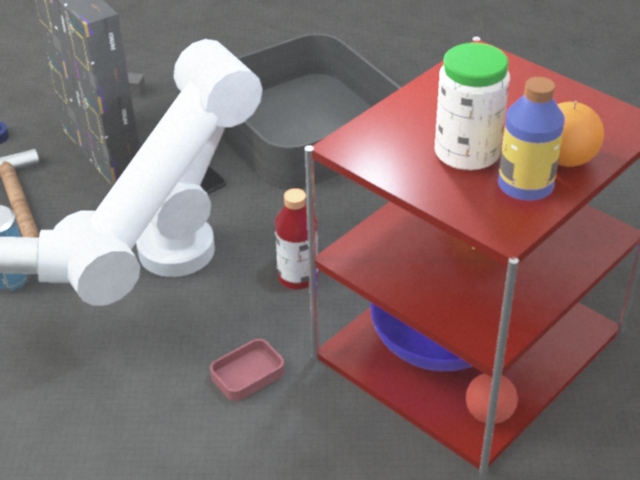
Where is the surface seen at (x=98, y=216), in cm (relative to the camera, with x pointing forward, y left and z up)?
(141.3, 29.5, 3.1)

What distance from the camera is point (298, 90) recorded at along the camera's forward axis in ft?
6.493

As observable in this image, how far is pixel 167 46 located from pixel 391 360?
941 mm

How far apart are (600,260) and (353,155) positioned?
360mm

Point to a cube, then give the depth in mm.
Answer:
(136,84), 1955 mm

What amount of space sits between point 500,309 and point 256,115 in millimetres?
781

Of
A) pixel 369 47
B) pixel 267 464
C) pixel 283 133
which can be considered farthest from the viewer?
pixel 369 47

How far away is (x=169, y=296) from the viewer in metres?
1.580

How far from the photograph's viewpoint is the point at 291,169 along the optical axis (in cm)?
173.4

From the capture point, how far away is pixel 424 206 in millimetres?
1160

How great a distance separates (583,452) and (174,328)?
0.592 metres

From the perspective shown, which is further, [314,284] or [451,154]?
[314,284]

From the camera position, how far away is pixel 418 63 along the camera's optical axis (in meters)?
2.047

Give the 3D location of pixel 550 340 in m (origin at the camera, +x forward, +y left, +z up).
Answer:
(1.484, -0.322, -0.141)

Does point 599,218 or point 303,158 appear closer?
point 599,218

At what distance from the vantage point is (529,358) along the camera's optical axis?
145.9 cm

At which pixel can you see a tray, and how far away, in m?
(247,369), 1.465 m

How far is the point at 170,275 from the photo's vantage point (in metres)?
1.604

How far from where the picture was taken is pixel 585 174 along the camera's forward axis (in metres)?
1.197
